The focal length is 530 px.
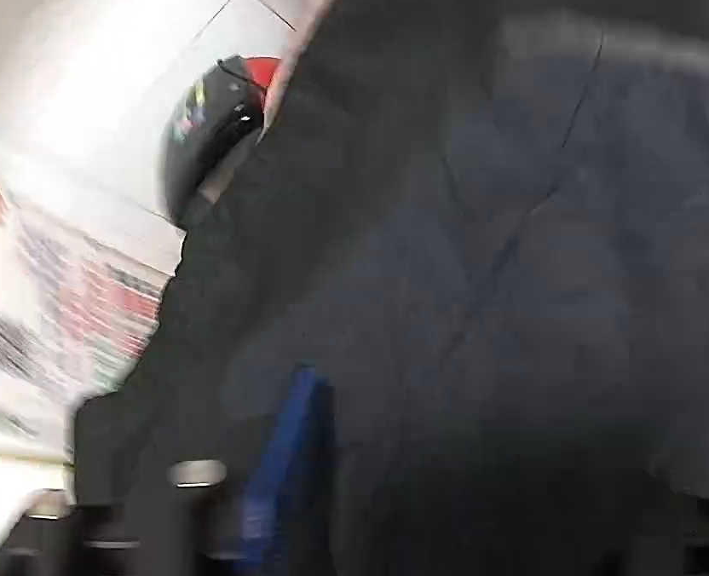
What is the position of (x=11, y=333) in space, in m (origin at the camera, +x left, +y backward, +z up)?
(0.551, -0.707, -0.086)

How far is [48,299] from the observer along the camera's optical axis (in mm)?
833

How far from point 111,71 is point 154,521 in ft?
3.636

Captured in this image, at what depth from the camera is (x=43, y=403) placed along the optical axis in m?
0.686

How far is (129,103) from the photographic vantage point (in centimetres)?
100.8

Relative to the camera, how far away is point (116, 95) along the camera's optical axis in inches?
38.62

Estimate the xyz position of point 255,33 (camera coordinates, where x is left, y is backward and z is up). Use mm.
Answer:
(241, -1092, 577)

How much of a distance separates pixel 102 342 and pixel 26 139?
44.9cm

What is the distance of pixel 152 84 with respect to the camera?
3.347 ft

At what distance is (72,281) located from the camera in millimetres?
922

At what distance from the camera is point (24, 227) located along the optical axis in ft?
2.880

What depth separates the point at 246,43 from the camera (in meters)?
1.094

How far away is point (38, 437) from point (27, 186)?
572 mm

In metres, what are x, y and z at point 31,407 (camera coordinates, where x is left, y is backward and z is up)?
(0.482, -0.660, -0.188)

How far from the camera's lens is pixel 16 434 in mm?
605
